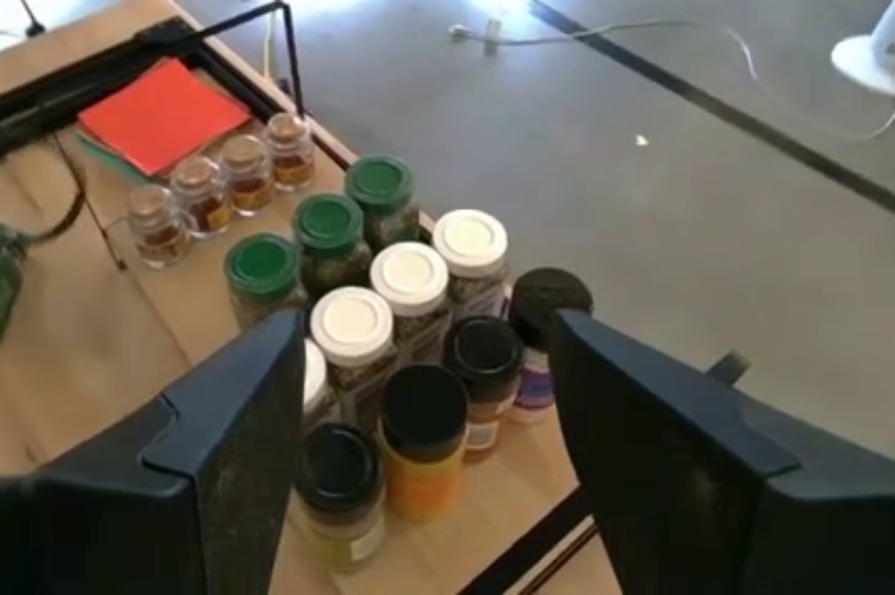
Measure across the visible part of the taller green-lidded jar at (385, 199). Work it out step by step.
Real span: about 3.5 cm
Endpoints: (360, 208), (412, 191)
Span in the image = sqrt((412 - 360)^2 + (208 - 191)^2) = 55 px
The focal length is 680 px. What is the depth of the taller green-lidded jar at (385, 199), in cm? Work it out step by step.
Distance from the camera = focal length * real span / span in the image = 680 * 3.5 / 55 = 43.3 cm
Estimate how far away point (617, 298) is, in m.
1.516
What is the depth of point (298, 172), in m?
0.573
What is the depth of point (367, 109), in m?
1.991
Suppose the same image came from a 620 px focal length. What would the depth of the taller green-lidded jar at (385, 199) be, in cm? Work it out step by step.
Distance from the camera = focal length * real span / span in the image = 620 * 3.5 / 55 = 39.5 cm
